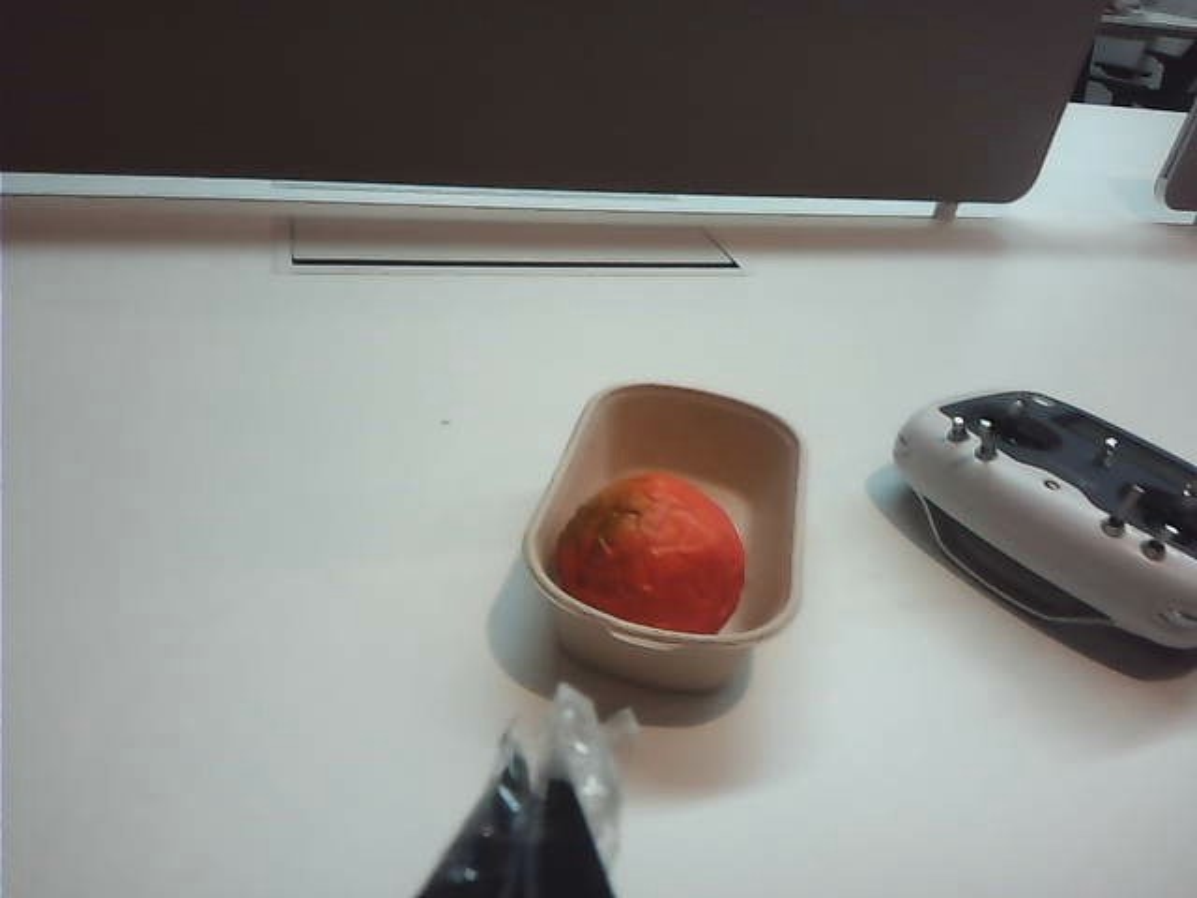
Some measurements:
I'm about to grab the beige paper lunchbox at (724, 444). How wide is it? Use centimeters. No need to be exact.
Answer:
My estimate is 11 cm.
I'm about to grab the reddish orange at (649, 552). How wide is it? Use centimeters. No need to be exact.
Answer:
My estimate is 7 cm.
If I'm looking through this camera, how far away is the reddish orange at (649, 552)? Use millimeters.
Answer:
Looks like 315 mm.
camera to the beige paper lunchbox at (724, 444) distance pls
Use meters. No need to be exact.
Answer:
Close to 0.46 m.
